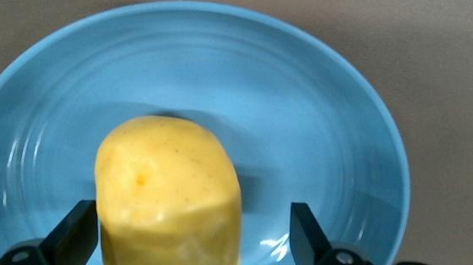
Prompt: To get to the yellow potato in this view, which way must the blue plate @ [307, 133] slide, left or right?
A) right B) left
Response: B) left

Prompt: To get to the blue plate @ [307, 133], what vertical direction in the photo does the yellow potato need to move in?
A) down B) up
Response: B) up

